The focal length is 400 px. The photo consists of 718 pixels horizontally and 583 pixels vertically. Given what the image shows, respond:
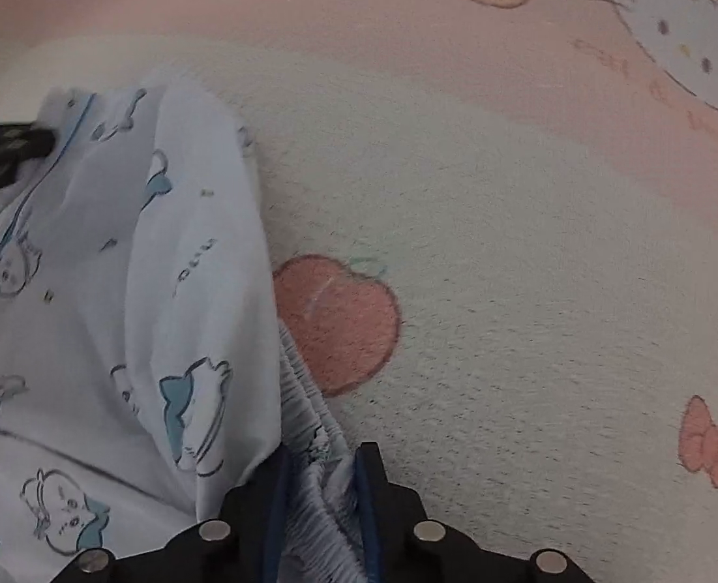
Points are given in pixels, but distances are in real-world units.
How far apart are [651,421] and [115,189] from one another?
23.4 centimetres

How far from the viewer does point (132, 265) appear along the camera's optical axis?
0.124m

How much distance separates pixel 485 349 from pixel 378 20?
202 millimetres

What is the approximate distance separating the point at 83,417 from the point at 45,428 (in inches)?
0.79

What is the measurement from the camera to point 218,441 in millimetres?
92

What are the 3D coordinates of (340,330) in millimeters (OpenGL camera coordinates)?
(-6, -13, -131)

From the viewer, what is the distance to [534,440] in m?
0.118

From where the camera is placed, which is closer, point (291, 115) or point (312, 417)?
point (312, 417)

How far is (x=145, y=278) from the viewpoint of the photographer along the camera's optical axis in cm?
12.1

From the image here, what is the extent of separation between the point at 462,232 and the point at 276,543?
4.69 inches

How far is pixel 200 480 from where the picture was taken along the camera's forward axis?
0.089 m

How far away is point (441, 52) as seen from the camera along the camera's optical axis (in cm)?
19.1

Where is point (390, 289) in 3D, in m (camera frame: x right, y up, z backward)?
(0.011, 0.001, -0.137)

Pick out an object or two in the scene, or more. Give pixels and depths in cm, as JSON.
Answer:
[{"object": "cat-and-peach print blanket", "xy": [523, 222], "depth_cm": 14.8}, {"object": "trousers", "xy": [86, 287], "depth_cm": 13.2}, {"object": "gathered elastic waistband", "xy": [308, 398], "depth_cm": 11.3}]

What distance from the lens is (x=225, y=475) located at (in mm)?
91

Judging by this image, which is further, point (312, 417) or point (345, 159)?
point (345, 159)

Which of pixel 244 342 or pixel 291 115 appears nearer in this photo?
pixel 244 342

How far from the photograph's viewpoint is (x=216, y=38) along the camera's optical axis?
0.659 feet
